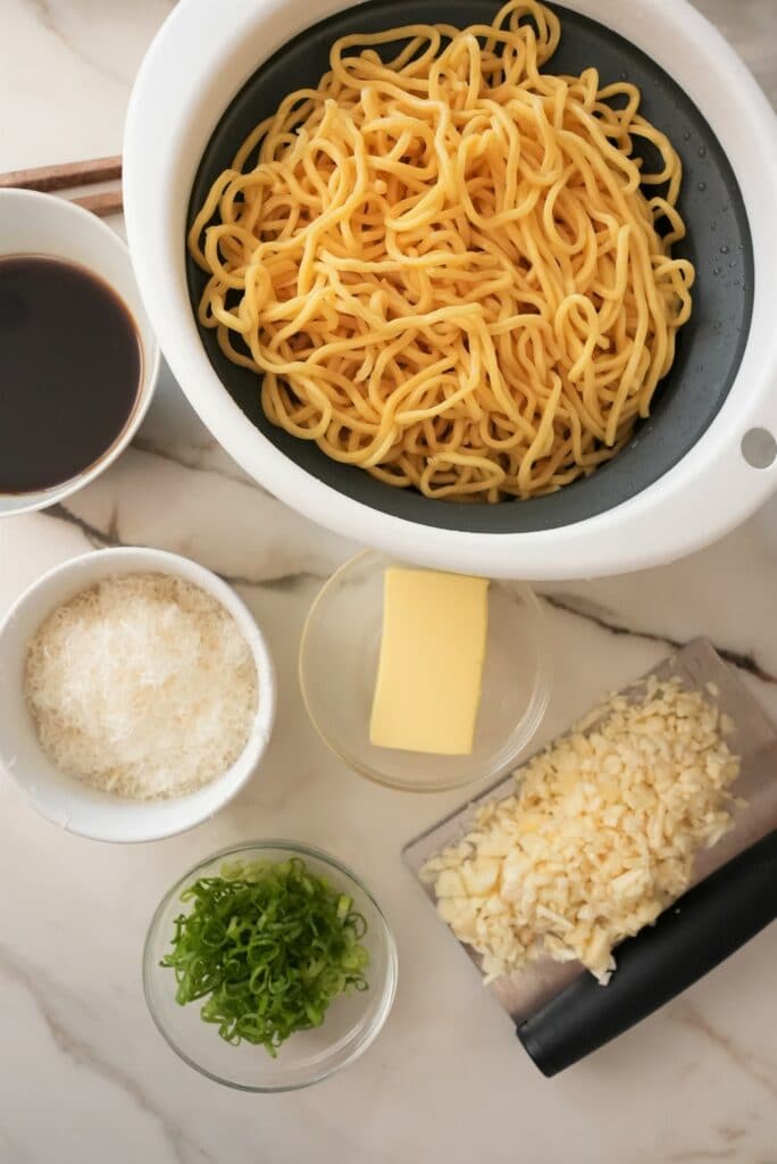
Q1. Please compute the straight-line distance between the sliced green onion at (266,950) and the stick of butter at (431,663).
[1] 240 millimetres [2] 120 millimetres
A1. [2]

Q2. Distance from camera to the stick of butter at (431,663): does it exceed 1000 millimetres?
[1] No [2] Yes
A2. [1]

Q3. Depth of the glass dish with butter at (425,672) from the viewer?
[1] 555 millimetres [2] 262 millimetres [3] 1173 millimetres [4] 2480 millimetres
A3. [1]

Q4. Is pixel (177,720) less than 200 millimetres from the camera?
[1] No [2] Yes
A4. [1]

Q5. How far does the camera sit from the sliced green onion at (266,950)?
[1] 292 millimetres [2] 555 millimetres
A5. [2]

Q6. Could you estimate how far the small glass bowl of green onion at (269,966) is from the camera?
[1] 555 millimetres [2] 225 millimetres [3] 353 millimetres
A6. [1]

